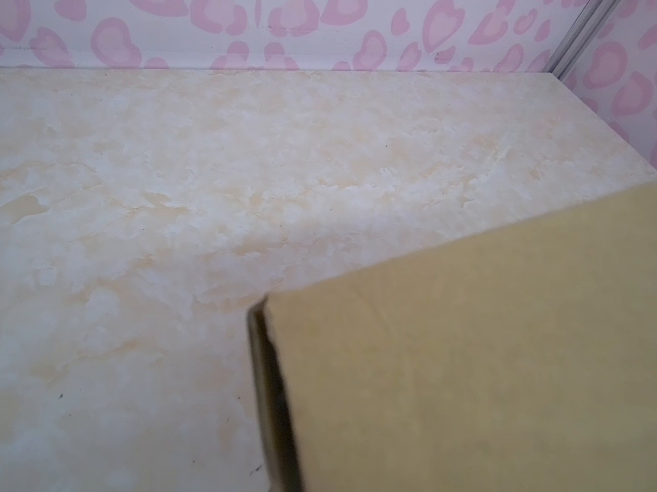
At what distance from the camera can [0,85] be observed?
38.4 centimetres

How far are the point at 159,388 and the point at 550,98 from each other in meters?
0.740

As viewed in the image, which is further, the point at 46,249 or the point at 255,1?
the point at 255,1

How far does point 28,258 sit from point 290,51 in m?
0.439

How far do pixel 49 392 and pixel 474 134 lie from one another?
0.569m

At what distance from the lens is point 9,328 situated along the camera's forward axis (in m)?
0.238

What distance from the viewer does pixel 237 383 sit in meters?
0.252

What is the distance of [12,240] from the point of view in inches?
10.99

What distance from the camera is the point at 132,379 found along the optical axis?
23.8 centimetres

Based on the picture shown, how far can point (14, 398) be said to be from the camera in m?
0.214

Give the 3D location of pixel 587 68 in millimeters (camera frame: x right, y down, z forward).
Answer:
(488, -312, 710)

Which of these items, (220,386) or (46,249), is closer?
(220,386)

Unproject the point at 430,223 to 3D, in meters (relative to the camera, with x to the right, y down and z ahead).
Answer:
(0.114, -0.023, 0.401)

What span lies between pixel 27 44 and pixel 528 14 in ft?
2.516

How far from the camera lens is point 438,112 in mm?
547

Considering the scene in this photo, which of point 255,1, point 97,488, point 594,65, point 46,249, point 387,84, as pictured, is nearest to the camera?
point 97,488

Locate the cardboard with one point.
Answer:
(520, 387)

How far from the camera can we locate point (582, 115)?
636 mm
